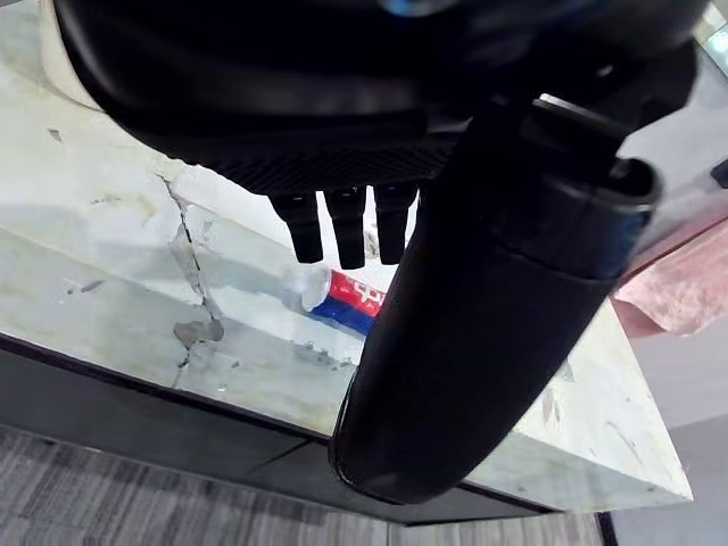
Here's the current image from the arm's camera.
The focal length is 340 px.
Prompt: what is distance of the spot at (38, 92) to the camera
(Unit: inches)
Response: It's roughly 9.9 inches from the lens.

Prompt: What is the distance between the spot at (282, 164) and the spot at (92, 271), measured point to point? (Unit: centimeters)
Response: Looks like 21.0 centimeters.

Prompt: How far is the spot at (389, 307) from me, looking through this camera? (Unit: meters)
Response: It's roughly 0.067 meters from the lens.

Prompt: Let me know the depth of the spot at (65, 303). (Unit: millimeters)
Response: About 225 millimeters from the camera.

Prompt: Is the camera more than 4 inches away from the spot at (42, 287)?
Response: Yep.

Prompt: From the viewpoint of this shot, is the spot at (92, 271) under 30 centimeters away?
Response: Yep.

